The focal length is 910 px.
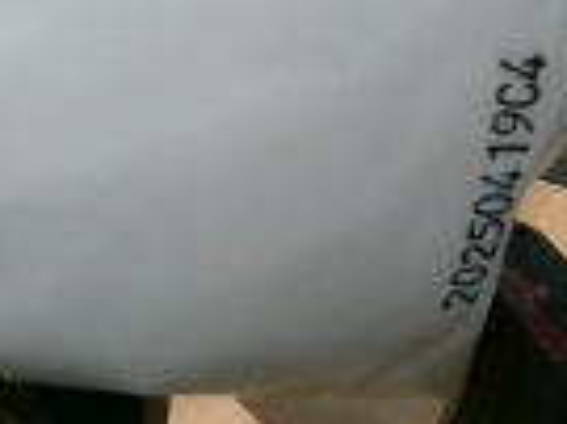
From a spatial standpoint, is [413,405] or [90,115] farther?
[413,405]

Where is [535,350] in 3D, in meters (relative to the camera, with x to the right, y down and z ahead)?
(0.020, 0.011, 0.076)

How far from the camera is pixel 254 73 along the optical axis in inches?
2.35

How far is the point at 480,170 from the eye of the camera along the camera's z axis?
0.219 feet

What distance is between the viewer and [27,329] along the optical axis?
59 mm

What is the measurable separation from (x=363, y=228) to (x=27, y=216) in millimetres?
23

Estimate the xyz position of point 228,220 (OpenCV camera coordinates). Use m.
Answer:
(-0.004, 0.001, 0.061)

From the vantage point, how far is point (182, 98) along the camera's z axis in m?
0.059

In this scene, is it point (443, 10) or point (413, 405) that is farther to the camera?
point (413, 405)

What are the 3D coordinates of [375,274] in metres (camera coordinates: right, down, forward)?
(0.007, 0.005, 0.067)

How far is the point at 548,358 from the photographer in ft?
0.243

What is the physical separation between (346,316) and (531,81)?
21mm

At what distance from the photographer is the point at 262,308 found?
0.064m

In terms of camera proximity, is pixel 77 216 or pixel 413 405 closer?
pixel 77 216

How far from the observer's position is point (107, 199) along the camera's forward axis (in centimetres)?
5.8

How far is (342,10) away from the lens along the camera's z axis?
0.061 metres

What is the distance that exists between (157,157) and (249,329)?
0.048ft

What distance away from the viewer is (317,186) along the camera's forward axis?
0.204ft
